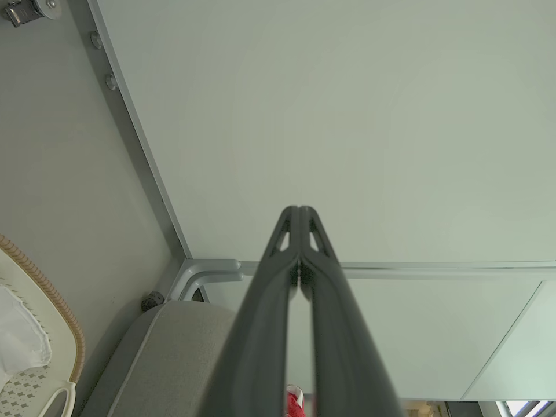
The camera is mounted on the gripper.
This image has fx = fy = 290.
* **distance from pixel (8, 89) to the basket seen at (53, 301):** 36 cm.
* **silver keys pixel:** Can't see any silver keys.
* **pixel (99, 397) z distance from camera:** 57 cm.
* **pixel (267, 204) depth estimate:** 78 cm.
